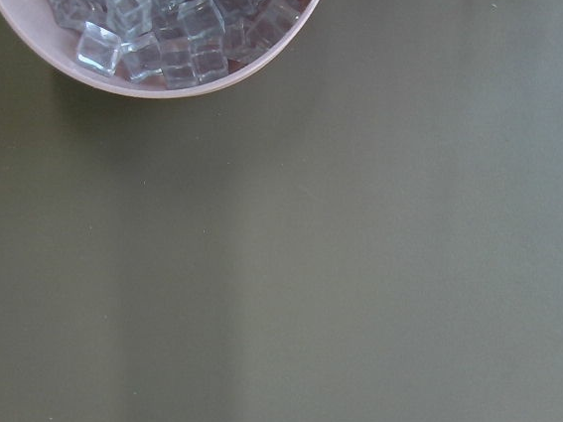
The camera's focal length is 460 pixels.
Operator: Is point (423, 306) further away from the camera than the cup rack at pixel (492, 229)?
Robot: There isn't a cup rack in this view.
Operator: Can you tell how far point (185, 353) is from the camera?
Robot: Roughly 35.6cm
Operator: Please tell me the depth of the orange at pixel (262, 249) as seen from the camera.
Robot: No orange in view, so I can't say.
